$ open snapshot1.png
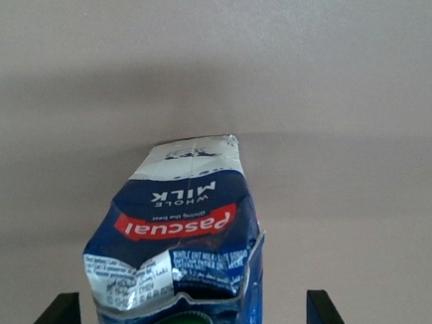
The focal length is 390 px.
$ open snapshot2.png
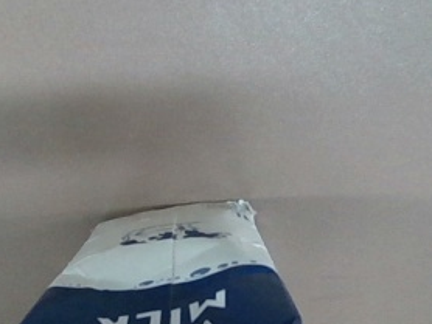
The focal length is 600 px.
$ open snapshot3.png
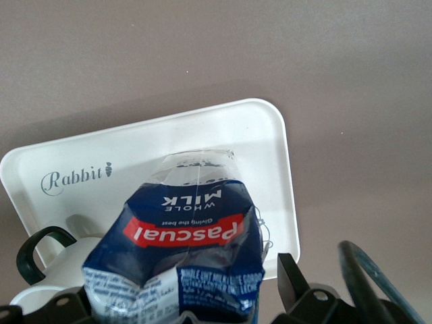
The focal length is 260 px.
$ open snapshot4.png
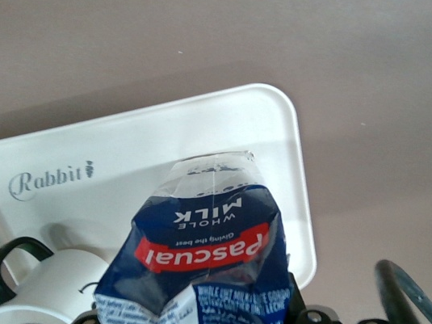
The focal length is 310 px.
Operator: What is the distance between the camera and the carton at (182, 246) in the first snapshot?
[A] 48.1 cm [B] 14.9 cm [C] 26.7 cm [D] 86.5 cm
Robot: B
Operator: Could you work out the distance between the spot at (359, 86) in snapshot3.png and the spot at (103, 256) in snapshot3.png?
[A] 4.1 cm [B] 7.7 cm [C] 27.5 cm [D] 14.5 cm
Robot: C
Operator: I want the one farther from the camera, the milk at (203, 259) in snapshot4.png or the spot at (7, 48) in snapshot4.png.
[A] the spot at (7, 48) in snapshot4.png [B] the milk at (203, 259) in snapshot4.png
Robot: A
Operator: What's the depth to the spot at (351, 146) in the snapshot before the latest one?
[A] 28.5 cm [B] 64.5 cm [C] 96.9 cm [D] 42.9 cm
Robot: A
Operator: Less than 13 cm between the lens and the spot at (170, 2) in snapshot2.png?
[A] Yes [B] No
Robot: B
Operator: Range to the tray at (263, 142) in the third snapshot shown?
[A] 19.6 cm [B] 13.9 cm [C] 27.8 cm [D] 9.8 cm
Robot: C
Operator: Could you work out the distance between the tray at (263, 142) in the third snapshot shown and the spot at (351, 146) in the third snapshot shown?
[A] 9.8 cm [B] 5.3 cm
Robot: A
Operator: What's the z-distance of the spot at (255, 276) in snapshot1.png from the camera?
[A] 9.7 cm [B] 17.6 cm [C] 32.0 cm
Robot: B
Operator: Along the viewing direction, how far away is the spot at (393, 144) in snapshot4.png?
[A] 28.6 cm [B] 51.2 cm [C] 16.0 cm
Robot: A
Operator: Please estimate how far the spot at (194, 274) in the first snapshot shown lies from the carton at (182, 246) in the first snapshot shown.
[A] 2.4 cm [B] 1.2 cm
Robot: B
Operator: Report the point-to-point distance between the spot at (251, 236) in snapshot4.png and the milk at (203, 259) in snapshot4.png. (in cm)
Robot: 2.3 cm.
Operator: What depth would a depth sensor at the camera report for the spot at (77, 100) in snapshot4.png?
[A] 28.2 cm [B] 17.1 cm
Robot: A
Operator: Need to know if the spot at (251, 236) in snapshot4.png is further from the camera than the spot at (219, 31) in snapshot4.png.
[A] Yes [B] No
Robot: B
